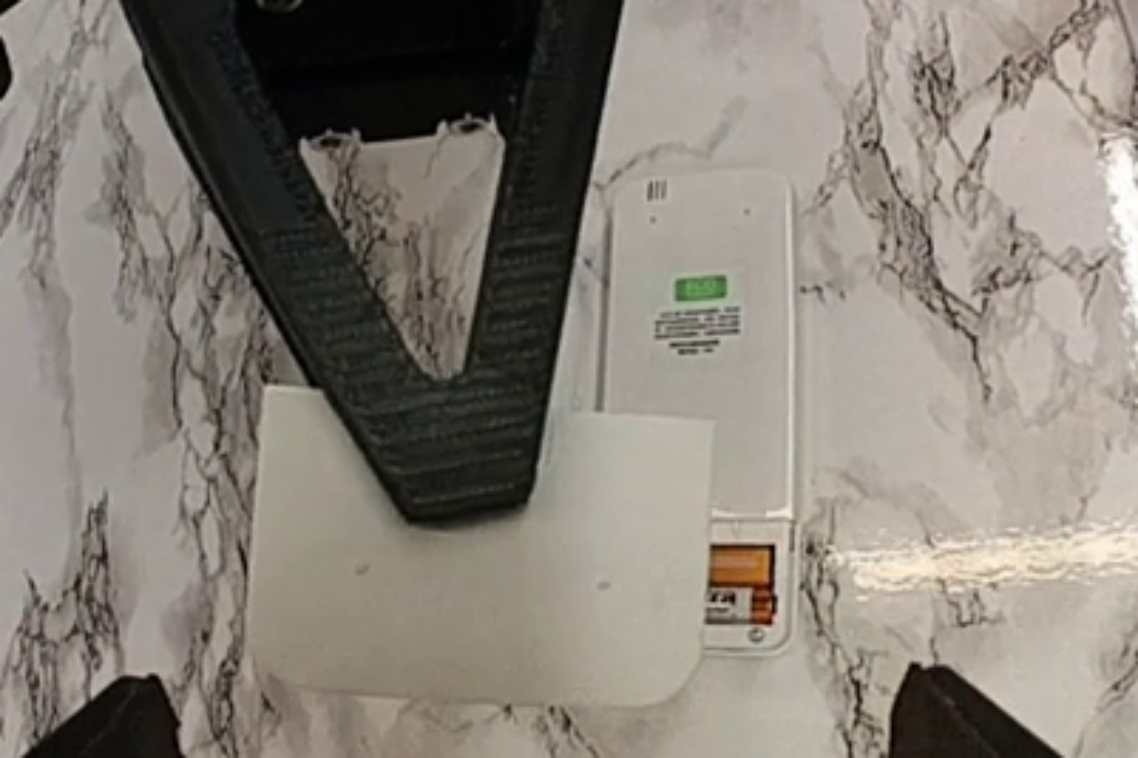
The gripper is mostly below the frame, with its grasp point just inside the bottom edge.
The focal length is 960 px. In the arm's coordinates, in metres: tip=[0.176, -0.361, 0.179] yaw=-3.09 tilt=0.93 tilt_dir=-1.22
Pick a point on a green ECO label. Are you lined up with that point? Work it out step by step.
Green ECO label: at (696, 288)
Going straight down, the gripper lands at: (560, 732)
Offset right in the image ≈ -0.008 m, after correcting for the viewing angle (in raw pixels, the point is right of the landing spot)
Offset up in the image ≈ 0.112 m
Image right, in the arm's axes = (cos(yaw), sin(yaw)) = (cos(-3.09), sin(-3.09)) = (-0.999, -0.052)
Image up, in the arm's axes = (-sin(yaw), cos(yaw)) = (0.052, -0.999)
Move = offset right · image right + offset up · image up = -0.008 · (-0.999, -0.052) + 0.112 · (0.052, -0.999) = (0.014, -0.111) m
Goal = tip + move = (0.176, -0.361) + (0.014, -0.111) = (0.190, -0.472) m
Distance to move = √(0.014² + (-0.111)²) = 0.112 m
Lined up (within 0.02 m)? 0.112 ≥ 0.02, so no
